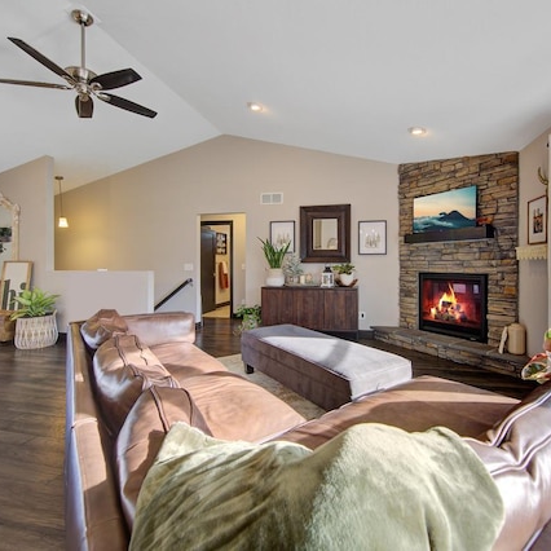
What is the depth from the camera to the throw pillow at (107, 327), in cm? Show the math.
Edge pixels: (82, 338), (122, 316)
True size across the view ≈ 26.9 cm
Apparent size = √((122 − 82)² + (338 − 316)²) = 46 px
Focal length ≈ 330 px
Depth = focal length × true size / apparent size = 330 × 26.9 / 46 = 193.0 cm
